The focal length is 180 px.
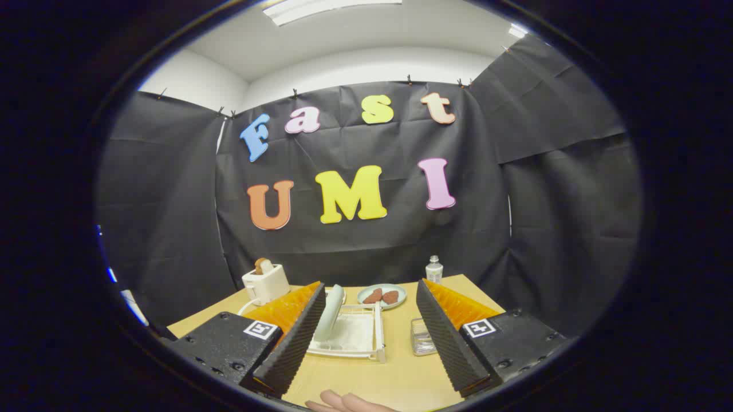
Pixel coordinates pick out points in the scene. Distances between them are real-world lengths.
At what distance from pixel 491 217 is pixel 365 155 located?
768 millimetres

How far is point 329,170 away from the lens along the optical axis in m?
0.904

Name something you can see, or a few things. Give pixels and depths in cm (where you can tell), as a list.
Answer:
- rack (366, 337): 38.9 cm
- plate (331, 313)

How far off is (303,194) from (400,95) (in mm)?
873

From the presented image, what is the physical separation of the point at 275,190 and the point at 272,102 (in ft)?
2.471

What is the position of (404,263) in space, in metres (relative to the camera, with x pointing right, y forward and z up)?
(0.166, 0.889, -0.304)

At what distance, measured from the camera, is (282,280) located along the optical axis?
2.209 ft

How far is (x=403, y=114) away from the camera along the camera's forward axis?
89.1cm

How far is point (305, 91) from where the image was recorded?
926 mm

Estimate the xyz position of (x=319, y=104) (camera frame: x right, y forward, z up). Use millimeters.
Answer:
(-317, 903, 741)

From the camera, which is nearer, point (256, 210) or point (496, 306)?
point (496, 306)

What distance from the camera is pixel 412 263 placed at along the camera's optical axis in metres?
0.888

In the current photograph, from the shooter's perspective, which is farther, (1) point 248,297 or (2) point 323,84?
(2) point 323,84

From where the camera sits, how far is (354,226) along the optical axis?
0.907 metres

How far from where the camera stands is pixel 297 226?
2.983 ft

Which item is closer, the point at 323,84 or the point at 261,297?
the point at 261,297

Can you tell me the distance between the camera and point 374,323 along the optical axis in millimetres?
464

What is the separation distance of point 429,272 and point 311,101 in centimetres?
121.2
